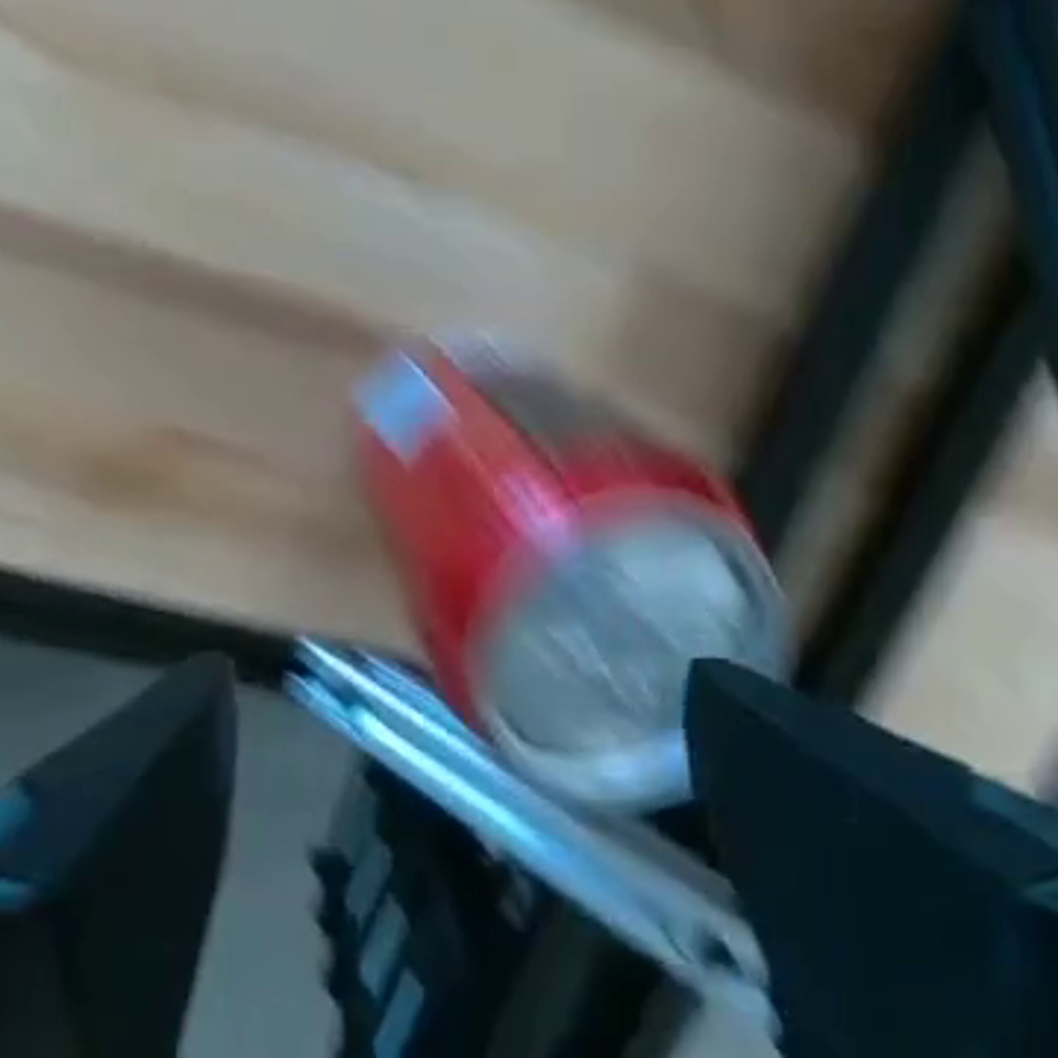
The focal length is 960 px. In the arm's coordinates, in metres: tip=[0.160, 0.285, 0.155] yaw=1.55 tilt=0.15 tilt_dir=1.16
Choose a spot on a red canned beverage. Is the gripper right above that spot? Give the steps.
Red canned beverage: pixel (589, 574)
Going straight down, the gripper lands at: (351, 357)
Offset right in the image ≈ 0.027 m
Offset up in the image ≈ -0.006 m
Image right, in the arm's axes = (cos(yaw), sin(yaw)) = (cos(1.55), sin(1.55)) = (0.021, 1.000)
Image up, in the arm's axes = (-sin(yaw), cos(yaw)) = (-1.000, 0.021)
Move = offset right × image right + offset up × image up = 0.027 × (0.021, 1.000) + (-0.006) × (-1.000, 0.021) = (0.007, 0.027) m
Goal = tip + move = (0.160, 0.285) + (0.007, 0.027) = (0.167, 0.312) m
Length of the move = √(0.007² + 0.027²) = 0.028 m
Lined up (within 0.02 m)? 0.028 ≥ 0.02, so no
